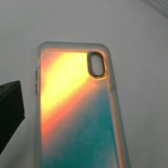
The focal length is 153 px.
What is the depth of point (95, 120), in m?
0.14
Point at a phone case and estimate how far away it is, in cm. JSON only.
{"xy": [76, 113], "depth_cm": 13.8}
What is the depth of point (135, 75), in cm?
16.8
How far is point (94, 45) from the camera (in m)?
0.17
